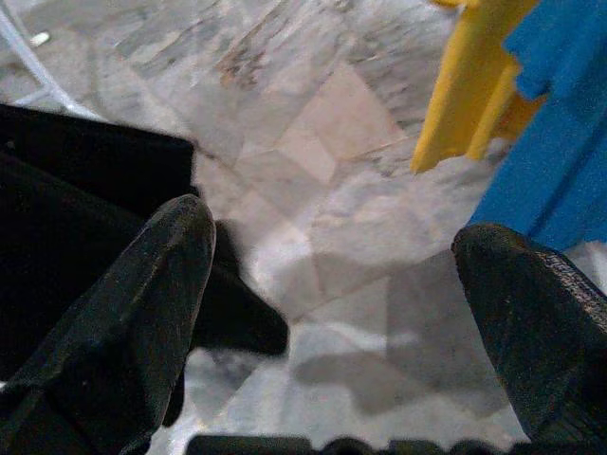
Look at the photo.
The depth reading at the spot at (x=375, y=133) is 95.1 cm.
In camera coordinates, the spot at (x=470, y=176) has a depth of 89.6 cm.
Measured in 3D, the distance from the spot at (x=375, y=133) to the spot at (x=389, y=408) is 61.1 cm.
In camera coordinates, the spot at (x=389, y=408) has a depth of 66.8 cm.
